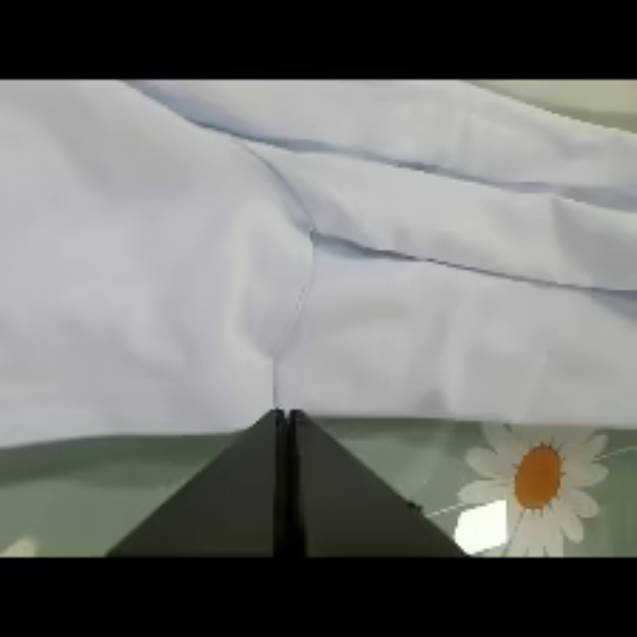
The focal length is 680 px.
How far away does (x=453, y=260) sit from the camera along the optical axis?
35.3 cm

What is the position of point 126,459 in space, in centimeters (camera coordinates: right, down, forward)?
(-6.9, 5.3, 27.8)

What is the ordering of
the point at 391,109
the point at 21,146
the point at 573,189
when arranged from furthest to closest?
the point at 573,189, the point at 391,109, the point at 21,146

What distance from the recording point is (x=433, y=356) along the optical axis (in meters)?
0.351

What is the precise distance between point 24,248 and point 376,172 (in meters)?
0.164

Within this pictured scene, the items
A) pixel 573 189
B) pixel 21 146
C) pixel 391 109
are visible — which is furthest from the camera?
pixel 573 189

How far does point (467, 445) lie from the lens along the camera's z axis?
1.209 feet

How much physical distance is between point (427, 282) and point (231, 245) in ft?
0.357

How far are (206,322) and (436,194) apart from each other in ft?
0.453

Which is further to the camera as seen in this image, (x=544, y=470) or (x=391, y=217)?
(x=544, y=470)

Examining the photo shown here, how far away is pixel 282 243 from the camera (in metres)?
0.305

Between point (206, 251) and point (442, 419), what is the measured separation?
0.513ft

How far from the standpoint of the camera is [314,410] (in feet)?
1.051

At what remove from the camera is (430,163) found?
1.121 ft

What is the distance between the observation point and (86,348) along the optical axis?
267 millimetres

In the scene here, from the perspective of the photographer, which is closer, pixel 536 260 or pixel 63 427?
pixel 63 427

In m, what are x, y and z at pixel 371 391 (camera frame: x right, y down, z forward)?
(0.036, 0.030, 0.334)

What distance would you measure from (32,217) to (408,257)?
7.07 inches

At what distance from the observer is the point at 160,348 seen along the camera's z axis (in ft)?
0.923

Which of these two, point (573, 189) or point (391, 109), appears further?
point (573, 189)

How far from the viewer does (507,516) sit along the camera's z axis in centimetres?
38.8

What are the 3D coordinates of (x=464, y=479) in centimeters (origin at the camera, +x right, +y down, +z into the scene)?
(9.1, 8.1, 36.9)

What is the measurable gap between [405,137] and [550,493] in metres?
0.226
